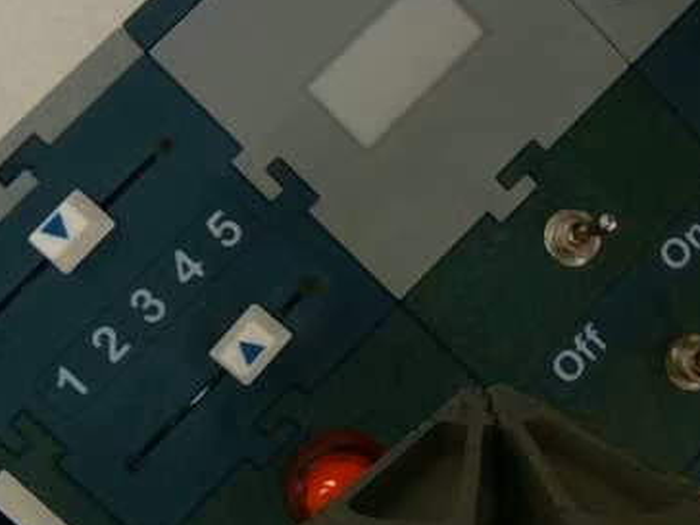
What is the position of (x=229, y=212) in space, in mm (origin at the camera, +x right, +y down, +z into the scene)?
(-33, -14, 240)

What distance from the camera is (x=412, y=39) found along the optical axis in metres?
0.242

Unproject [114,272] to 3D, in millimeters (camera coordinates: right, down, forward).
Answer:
(-65, 3, 239)

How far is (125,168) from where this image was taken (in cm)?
23.9

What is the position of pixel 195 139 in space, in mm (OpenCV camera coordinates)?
(-43, -34, 240)

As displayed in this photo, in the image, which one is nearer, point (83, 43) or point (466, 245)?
point (466, 245)

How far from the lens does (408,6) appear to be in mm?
242

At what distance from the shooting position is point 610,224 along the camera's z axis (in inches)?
8.89

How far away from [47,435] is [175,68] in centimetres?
10.8

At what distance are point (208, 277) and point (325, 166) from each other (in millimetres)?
46

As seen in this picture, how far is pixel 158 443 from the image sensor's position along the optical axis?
0.240m

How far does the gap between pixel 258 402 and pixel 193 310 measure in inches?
1.26

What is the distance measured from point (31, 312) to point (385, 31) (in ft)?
0.415

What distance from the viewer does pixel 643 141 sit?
0.243m

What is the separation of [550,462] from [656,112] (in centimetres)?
17.0

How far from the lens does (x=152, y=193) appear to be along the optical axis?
240 millimetres

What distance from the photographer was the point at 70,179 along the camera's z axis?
0.239 metres

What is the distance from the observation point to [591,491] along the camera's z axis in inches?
3.67

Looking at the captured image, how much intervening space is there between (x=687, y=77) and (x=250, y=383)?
15.8cm

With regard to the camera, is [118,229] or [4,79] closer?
[118,229]

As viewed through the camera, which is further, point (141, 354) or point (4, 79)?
point (4, 79)
